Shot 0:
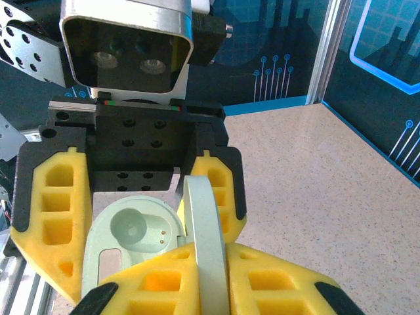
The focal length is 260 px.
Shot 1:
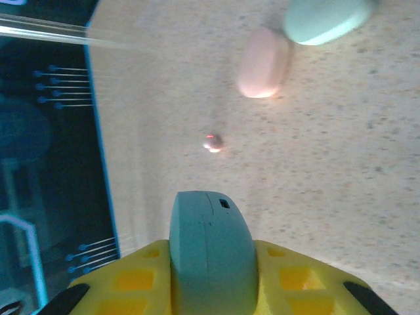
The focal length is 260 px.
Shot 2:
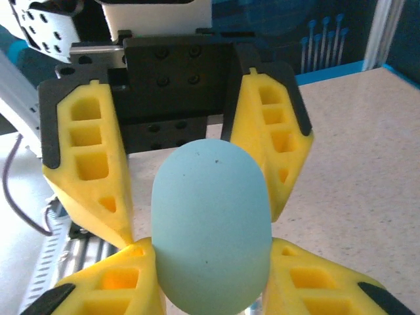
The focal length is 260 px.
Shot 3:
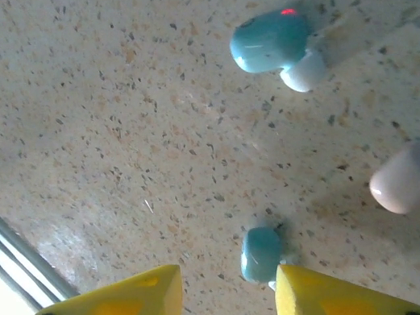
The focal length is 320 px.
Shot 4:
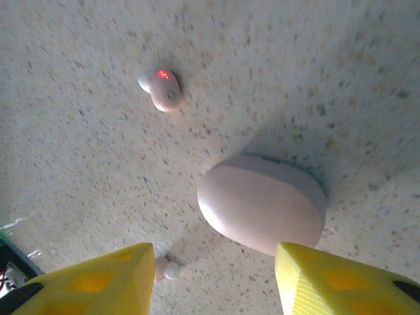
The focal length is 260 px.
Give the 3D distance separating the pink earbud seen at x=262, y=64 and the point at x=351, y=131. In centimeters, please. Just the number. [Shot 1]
8.9
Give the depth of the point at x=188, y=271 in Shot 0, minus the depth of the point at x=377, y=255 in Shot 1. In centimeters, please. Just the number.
-11.8
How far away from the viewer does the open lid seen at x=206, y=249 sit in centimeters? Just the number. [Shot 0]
7.4
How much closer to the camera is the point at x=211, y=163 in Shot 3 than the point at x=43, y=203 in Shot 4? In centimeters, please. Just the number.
16.3
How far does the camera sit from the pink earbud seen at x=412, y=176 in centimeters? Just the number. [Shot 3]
7.9
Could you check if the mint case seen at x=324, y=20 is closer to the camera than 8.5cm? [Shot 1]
no
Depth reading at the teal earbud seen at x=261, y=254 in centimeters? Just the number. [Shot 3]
10.8
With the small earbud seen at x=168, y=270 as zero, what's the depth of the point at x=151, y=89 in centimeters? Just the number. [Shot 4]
-6.3
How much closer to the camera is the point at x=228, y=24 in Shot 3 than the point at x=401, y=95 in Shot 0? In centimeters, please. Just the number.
47.2
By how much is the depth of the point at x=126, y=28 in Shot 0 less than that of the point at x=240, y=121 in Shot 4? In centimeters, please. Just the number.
5.2
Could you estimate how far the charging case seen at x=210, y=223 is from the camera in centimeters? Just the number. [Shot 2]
8.2
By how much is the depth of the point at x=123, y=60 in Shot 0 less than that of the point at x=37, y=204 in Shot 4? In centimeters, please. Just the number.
19.9
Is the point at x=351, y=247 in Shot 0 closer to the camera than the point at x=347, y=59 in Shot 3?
no
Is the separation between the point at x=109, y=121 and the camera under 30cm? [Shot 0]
yes
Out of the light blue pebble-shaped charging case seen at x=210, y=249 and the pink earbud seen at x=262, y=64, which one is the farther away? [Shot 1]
pink earbud
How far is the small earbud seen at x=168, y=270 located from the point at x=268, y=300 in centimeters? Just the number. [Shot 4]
7.7
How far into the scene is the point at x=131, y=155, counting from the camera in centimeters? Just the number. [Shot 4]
18.2
